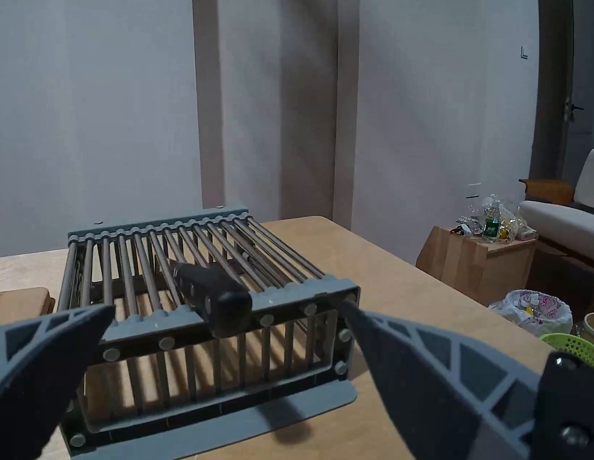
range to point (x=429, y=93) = 1.94 m.
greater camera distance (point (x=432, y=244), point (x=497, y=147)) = Point (x=497, y=147).
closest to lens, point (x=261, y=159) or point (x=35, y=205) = Point (x=35, y=205).
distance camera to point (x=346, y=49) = 1.75 m.
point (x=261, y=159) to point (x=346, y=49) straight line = 0.70 m.
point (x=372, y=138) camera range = 1.84 m.
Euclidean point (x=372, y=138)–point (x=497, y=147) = 1.34 m.
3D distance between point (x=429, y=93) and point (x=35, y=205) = 2.07 m.
